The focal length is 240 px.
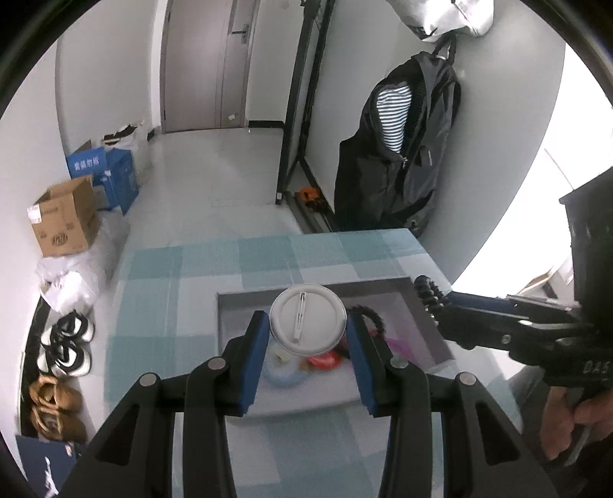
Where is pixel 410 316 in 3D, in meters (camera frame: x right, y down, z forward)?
(0.104, 0.055, 0.217)

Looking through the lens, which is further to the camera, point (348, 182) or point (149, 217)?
point (149, 217)

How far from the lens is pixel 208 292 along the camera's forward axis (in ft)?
0.799

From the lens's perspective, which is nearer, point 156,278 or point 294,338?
point 294,338

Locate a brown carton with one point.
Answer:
(65, 222)

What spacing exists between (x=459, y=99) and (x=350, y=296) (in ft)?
1.416

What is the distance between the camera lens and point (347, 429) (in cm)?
16.5

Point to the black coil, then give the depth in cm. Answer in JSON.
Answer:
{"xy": [427, 295], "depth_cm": 12.0}

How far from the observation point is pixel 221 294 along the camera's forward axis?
0.572ft

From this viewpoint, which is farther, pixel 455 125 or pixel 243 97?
pixel 243 97

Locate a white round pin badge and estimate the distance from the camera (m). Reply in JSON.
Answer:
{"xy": [307, 319], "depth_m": 0.123}

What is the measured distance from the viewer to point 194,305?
0.228 metres

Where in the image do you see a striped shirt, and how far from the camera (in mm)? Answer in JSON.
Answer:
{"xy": [393, 117], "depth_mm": 324}

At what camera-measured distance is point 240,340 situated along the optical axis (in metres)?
0.094

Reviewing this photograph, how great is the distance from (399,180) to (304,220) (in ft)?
2.167

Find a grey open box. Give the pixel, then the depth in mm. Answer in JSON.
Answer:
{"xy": [425, 326], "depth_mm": 195}

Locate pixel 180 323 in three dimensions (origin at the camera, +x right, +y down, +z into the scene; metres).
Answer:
(-0.127, 0.063, 0.210)

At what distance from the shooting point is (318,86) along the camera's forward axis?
1.037 m

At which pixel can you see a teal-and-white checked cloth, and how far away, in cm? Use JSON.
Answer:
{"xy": [211, 268], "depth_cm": 26.7}

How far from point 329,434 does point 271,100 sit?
7.910 feet

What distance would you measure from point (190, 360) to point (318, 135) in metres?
1.253

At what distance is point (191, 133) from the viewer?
1808 mm

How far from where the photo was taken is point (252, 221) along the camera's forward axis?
1005mm
